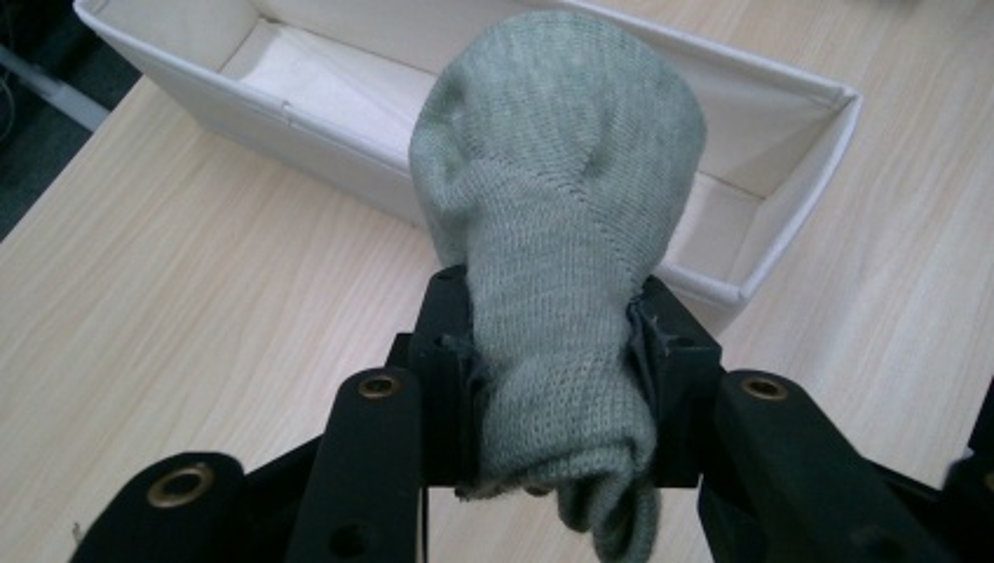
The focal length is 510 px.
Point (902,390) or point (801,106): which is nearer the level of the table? point (902,390)
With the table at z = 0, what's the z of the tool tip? 6.9 inches
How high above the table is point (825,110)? 3.7 inches
